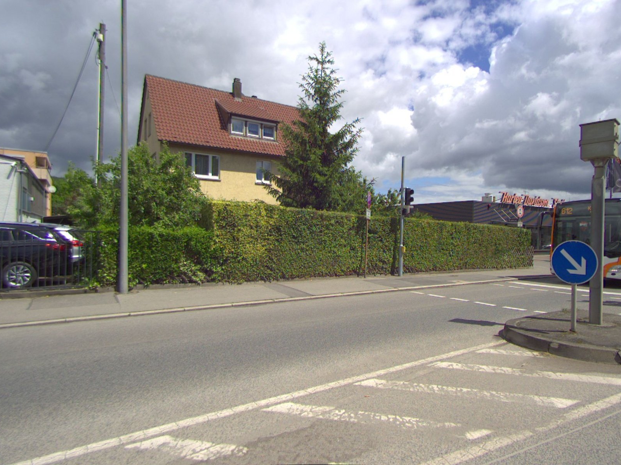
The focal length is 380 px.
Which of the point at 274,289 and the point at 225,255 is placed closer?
the point at 274,289

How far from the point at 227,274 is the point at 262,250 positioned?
1181mm

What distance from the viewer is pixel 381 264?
45.4 feet

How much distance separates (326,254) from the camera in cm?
1237

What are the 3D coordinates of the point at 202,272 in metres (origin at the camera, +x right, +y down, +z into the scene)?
(-2.89, 1.03, 10.30)

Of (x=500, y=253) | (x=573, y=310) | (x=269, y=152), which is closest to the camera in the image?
(x=573, y=310)

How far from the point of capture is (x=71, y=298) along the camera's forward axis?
8.07 metres

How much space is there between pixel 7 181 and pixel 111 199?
67.9 feet

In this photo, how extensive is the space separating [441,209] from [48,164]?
5429 cm

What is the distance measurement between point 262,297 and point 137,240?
10.9 feet

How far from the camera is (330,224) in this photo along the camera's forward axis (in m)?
12.4

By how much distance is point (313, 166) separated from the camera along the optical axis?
15886 millimetres

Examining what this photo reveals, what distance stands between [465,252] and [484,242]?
1.36 m

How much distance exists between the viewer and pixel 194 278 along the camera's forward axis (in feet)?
33.4

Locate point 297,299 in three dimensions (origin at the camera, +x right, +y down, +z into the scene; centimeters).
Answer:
(-30, 150, 890)

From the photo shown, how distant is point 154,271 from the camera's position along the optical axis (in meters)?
9.56

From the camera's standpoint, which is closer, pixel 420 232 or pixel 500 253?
pixel 420 232

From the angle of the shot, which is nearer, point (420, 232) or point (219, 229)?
point (219, 229)

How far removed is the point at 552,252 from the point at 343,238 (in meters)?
7.76

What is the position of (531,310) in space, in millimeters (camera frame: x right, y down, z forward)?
(4427, 1507, 7503)

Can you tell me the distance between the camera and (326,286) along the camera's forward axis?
34.0 ft

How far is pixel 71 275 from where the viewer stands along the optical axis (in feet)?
33.7

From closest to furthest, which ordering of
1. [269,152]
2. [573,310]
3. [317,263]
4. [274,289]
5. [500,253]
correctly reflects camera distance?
[573,310]
[274,289]
[317,263]
[500,253]
[269,152]
